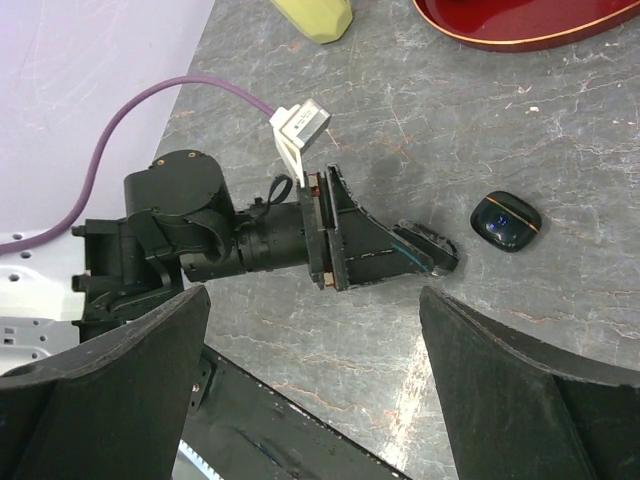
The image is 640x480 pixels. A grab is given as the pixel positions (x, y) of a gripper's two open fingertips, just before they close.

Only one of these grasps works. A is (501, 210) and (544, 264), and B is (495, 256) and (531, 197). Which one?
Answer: B

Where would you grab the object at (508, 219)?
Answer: [[481, 253], [532, 194]]

